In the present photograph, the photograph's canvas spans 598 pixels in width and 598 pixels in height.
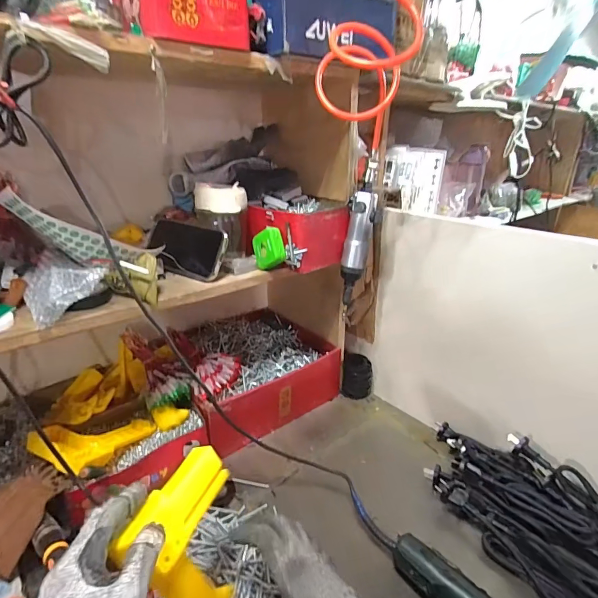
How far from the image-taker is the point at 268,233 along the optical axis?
585 millimetres

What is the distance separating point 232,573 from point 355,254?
462 millimetres

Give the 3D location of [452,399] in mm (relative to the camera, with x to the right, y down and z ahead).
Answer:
(263, 172, 660)

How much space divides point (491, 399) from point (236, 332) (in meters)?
0.492

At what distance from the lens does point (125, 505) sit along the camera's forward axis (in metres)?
0.318

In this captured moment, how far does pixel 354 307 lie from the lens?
2.454 ft

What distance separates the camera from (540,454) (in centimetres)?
55.5

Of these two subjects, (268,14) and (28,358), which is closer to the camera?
(268,14)

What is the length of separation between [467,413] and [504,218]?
2.053 ft

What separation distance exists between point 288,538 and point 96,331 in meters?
0.517

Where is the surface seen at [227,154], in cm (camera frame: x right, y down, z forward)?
(-12.5, -25.2, 67.3)

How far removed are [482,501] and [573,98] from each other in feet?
4.070

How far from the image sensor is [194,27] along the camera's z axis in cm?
43.0

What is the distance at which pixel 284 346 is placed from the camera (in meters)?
0.800

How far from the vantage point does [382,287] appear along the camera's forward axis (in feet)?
2.351

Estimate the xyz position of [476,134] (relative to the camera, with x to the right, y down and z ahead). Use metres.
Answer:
(0.452, -0.420, 0.984)

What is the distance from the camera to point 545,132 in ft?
3.893

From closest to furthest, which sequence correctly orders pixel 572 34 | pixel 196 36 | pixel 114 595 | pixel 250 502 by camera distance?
pixel 114 595 → pixel 196 36 → pixel 250 502 → pixel 572 34

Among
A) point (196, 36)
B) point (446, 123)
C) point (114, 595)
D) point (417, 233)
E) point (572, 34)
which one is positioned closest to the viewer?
point (114, 595)

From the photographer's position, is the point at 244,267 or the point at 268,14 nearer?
the point at 268,14

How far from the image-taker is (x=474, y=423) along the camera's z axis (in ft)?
2.125

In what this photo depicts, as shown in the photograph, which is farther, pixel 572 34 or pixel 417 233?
pixel 572 34

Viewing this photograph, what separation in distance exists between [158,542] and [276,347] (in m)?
0.505
